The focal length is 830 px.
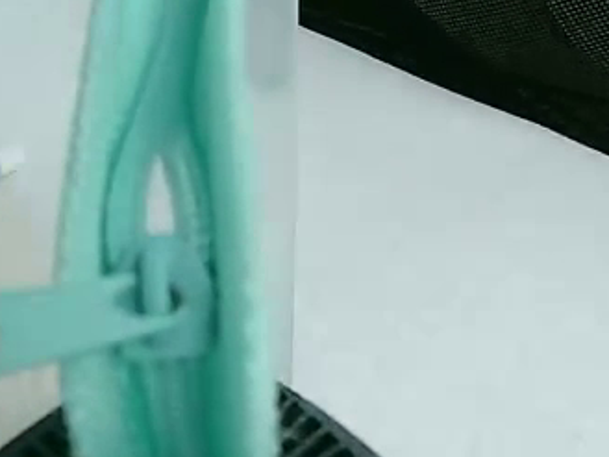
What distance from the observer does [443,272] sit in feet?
1.240

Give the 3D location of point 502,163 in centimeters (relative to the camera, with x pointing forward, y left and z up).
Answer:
(44.4, -10.2, 3.3)

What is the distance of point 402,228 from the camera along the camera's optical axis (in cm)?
39.2

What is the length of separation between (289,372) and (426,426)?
0.181ft

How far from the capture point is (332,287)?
14.01 inches

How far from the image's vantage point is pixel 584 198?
43.9 cm

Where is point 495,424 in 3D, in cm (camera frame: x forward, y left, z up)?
(32.7, -7.3, -7.6)

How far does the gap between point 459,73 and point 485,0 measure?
0.055m

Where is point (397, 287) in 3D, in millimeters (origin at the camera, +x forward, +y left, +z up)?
(365, -40, -26)

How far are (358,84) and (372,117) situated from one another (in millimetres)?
29

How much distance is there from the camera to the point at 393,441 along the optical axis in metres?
0.310

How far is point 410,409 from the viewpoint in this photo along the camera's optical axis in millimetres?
322

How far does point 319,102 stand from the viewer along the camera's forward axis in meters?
0.444

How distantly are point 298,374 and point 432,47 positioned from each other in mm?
349

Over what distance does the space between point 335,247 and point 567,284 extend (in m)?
0.108

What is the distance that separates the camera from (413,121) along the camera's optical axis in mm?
453

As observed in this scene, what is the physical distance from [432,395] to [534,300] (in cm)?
7.9

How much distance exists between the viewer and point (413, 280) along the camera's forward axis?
37.1cm
